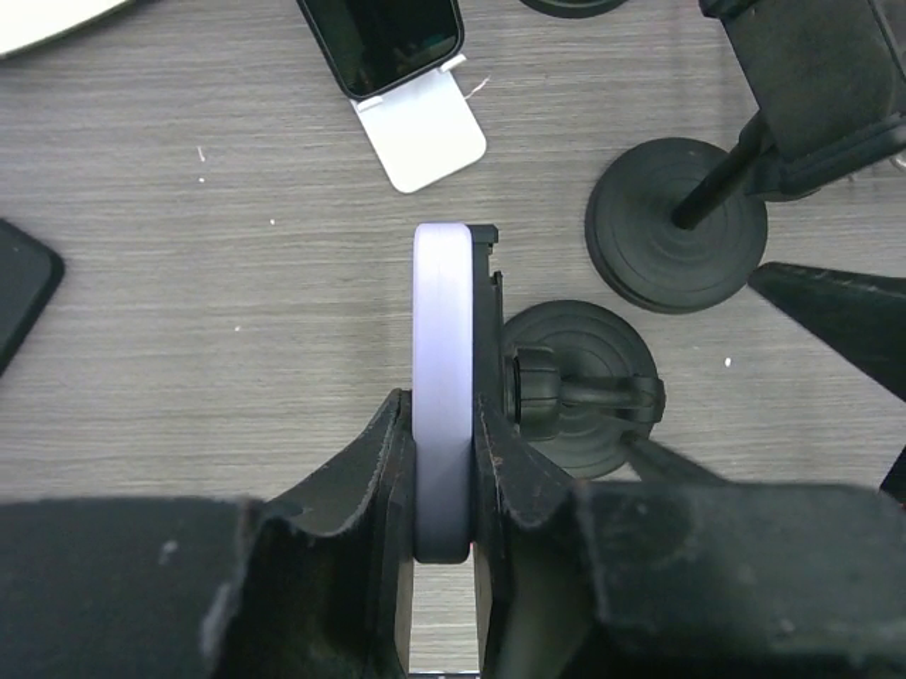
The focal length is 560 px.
In the photo, the black phone seen at <378, 43> is found to the left of the gripper.
Projected onto the approach axis, the distance from the fingertips to the black phone seen at <378, 43> comes to 22 cm.
